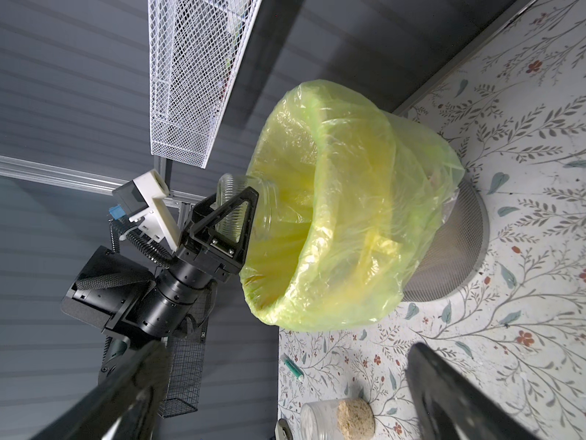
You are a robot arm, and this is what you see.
As for point column 97, row 424 and point column 194, row 137, the farther away is point column 194, row 137.
The estimated depth of point column 462, row 385 from the camera is 2.8 inches.
From the lens, point column 149, row 149 is about 26.1 inches away.
From the camera's viewpoint, the farther of point column 322, row 271 and point column 255, row 400 is point column 255, row 400.
